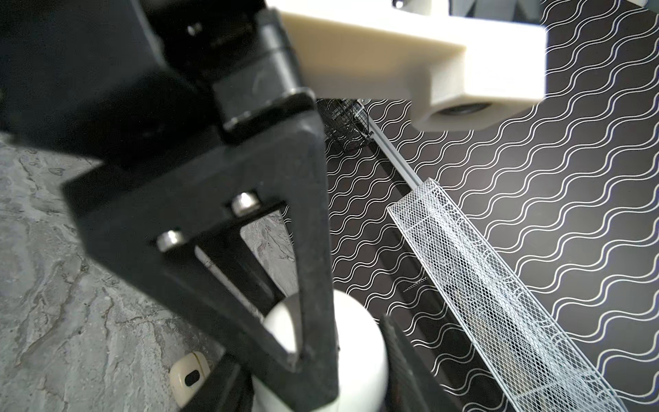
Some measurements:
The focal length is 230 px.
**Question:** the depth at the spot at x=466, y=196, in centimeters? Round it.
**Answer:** I'd estimate 55 cm.

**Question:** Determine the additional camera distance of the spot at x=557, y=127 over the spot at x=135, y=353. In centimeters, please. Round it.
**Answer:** The spot at x=557, y=127 is farther by 22 cm.

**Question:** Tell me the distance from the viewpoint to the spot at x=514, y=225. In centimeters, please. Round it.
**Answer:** The depth is 49 cm.

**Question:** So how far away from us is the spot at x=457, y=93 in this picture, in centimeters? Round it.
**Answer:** 7 cm from the camera.

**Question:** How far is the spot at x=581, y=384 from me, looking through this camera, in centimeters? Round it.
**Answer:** Roughly 30 cm from the viewpoint.

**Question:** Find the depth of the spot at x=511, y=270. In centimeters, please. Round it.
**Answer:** 47 cm or so.

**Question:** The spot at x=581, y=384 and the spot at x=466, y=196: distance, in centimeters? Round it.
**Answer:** Roughly 34 cm in a straight line.

